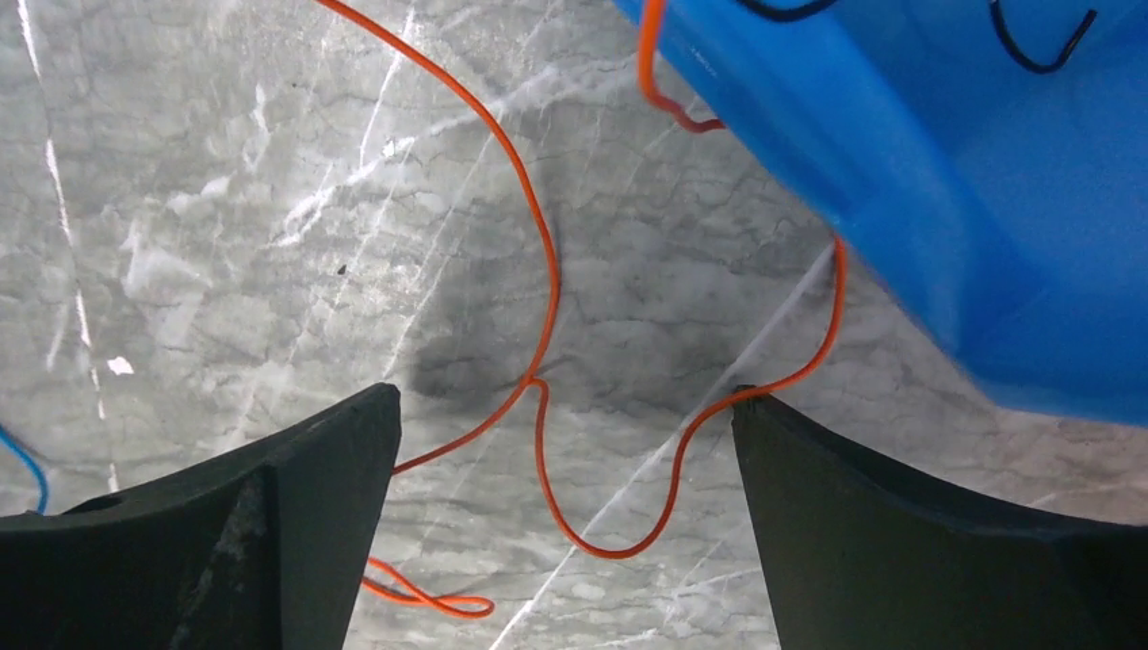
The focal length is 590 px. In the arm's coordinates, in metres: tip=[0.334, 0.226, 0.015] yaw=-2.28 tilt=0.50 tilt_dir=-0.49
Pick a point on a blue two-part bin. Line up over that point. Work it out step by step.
Blue two-part bin: at (969, 215)
Where the gripper would land: (565, 383)
Error right in the image ~ 0.065 m
Error up in the image ~ 0.056 m
Image right, in the arm's axes = (cos(yaw), sin(yaw)) = (cos(-2.28), sin(-2.28)) = (-0.651, -0.759)
Image up, in the arm's axes = (-sin(yaw), cos(yaw)) = (0.759, -0.651)
Move = error right * image right + error up * image up = 0.065 * (-0.651, -0.759) + 0.056 * (0.759, -0.651) = (0.000, -0.086) m
Goal = tip + move = (0.334, 0.226) + (0.000, -0.086) = (0.334, 0.140) m
Distance to move = sqrt(0.000**2 + (-0.086)**2) = 0.086 m
Lined up to begin with (within 0.02 m)? 0.086 >= 0.02, so no
